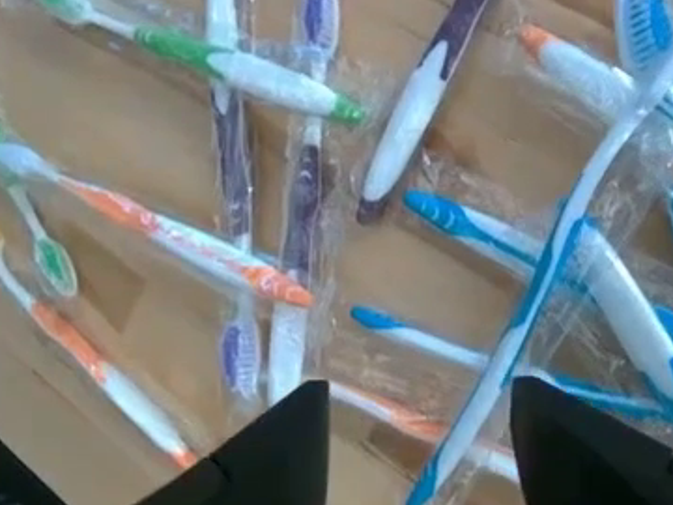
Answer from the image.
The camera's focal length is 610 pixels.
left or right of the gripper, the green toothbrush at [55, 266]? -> left
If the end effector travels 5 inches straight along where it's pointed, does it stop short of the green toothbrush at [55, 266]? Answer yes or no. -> yes
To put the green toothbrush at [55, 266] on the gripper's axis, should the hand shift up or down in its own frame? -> down
